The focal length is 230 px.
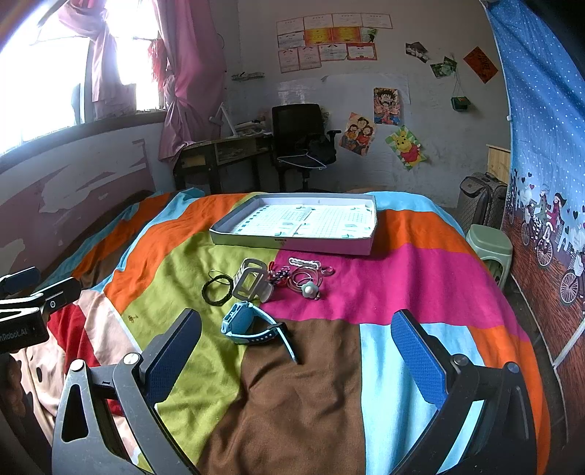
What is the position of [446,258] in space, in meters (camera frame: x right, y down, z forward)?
(0.279, 0.022, 0.343)

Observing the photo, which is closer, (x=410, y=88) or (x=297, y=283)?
(x=297, y=283)

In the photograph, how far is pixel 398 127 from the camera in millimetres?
1724

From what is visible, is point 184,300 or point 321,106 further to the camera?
point 321,106

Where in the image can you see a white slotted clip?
(250,280)

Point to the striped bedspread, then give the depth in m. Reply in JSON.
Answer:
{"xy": [310, 384], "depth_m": 0.202}

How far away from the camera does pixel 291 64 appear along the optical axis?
1.687m

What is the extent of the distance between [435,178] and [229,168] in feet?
6.561

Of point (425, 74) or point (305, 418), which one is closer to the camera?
point (305, 418)

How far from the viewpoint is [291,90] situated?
184.2 centimetres

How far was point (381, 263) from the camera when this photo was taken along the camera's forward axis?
1.230 feet

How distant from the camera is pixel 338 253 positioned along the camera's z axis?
409mm

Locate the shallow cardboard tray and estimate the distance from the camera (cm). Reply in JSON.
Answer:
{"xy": [293, 245], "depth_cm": 41.8}

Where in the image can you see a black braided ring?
(217, 288)

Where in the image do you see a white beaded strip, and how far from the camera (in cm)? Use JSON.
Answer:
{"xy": [304, 262], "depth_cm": 38.3}

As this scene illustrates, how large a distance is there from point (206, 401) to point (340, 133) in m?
2.226

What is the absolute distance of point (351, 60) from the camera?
1.525m

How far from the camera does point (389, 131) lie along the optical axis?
5.822ft

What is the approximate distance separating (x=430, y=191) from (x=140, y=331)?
2.380 m

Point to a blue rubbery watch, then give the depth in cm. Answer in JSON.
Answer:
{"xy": [249, 326], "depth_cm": 28.4}

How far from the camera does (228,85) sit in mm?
1725

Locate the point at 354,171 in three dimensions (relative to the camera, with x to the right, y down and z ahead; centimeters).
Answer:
(59.8, -74.9, 207.8)

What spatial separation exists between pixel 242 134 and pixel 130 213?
4.024ft
